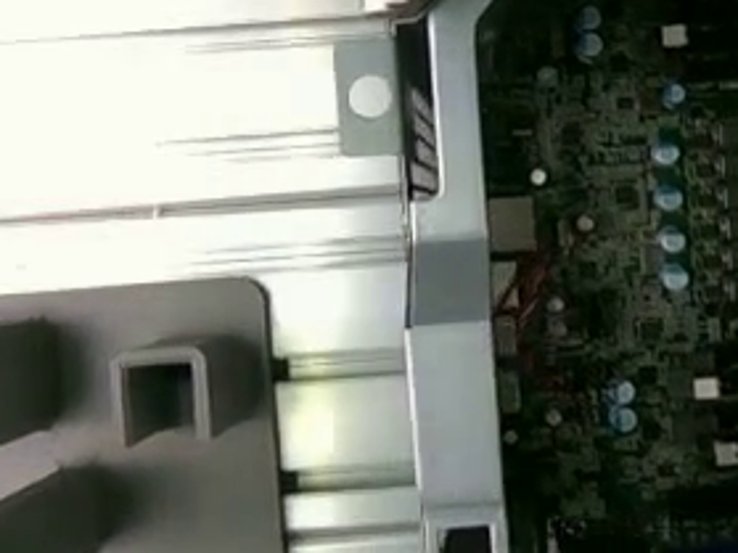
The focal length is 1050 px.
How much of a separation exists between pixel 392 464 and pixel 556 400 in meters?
0.066

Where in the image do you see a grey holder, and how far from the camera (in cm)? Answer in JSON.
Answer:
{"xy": [17, 440], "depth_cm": 36.6}

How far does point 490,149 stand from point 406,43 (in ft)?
0.443

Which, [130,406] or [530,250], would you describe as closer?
[530,250]

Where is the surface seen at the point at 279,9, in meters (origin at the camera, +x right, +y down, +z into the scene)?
(-0.031, -0.095, 0.376)

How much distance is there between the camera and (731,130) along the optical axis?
1.081 ft

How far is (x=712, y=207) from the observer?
0.338 m

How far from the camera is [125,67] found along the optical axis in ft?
1.265

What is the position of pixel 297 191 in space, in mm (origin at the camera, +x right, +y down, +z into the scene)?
(-24, -30, 379)

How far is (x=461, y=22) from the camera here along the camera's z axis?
215 millimetres

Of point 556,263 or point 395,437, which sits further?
point 395,437

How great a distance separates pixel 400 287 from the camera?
37.3 centimetres

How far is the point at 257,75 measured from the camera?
0.379 m

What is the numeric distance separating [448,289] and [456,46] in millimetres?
51

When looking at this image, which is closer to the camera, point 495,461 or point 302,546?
point 495,461

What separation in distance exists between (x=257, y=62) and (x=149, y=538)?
0.171m

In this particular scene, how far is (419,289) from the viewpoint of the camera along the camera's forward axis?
0.686 ft

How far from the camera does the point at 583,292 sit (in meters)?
0.346
